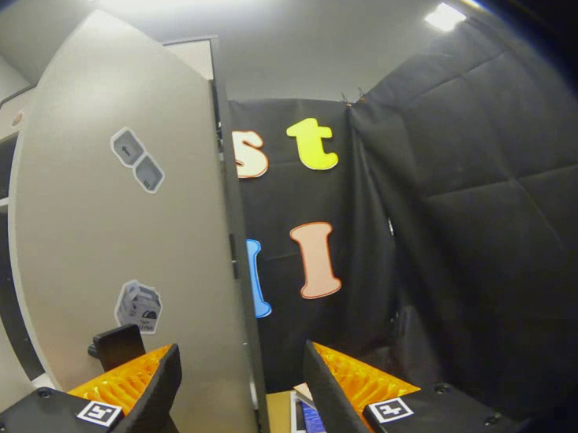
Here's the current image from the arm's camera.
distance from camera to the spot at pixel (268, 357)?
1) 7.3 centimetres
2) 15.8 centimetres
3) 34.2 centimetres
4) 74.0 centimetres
4)
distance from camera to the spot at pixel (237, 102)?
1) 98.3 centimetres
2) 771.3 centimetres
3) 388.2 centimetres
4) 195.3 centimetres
1)
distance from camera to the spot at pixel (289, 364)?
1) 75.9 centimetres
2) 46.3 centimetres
1)
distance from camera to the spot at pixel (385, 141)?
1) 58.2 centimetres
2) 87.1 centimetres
2)
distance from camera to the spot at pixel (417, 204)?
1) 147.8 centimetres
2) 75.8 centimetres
2)
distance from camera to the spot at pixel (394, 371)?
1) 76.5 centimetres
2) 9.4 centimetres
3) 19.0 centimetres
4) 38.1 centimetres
1)
